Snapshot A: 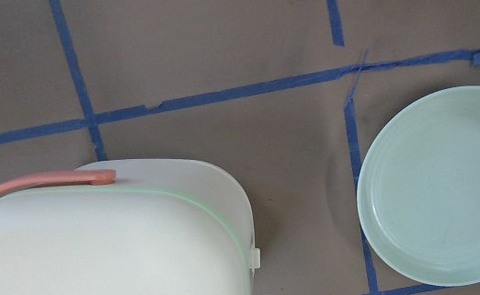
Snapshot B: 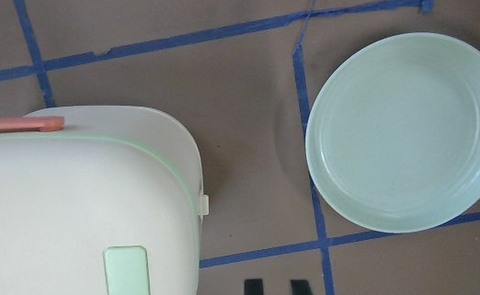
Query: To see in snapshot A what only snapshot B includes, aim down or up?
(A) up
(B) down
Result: (B) down
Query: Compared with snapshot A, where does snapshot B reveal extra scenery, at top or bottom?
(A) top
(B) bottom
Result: (B) bottom
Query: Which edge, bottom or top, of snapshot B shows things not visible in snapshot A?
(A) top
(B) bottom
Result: (B) bottom
